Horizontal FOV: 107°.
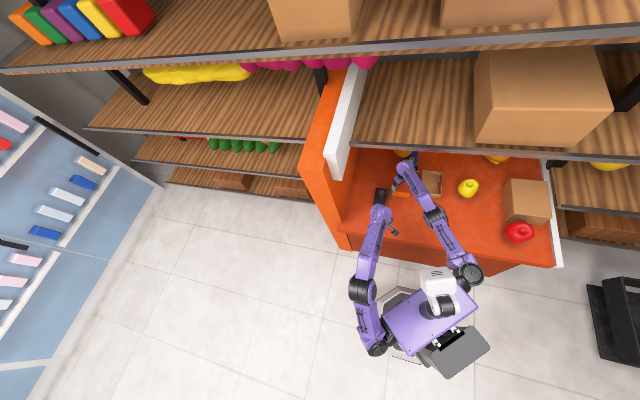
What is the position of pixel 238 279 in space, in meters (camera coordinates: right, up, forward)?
(-0.849, -0.829, 2.479)

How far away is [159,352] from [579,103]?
3.45 metres

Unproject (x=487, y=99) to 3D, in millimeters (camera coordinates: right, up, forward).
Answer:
(735, 441, 1044)

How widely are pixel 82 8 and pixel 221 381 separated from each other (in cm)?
275.1

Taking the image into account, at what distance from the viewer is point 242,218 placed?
2810 millimetres

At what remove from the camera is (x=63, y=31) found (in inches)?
55.46

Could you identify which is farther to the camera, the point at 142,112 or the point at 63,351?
the point at 63,351

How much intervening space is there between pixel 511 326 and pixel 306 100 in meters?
2.28

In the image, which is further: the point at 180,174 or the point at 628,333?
the point at 180,174

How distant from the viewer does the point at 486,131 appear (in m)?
1.07

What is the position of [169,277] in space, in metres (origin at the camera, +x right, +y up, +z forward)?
(-1.687, -0.869, 2.666)

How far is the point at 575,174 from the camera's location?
1437 mm

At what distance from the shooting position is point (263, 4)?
1181 millimetres

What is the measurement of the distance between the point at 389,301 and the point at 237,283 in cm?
152.3

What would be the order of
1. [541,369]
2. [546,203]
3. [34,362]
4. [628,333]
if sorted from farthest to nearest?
[34,362] > [541,369] > [628,333] > [546,203]

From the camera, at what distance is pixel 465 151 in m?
1.15

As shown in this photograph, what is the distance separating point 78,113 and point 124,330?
267.8cm

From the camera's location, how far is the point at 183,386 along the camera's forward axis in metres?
2.14

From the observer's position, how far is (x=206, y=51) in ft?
3.58

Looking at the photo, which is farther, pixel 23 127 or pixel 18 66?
pixel 23 127

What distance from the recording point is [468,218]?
4.937ft

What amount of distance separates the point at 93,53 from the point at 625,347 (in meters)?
3.64

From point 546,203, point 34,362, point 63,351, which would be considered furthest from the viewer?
point 63,351
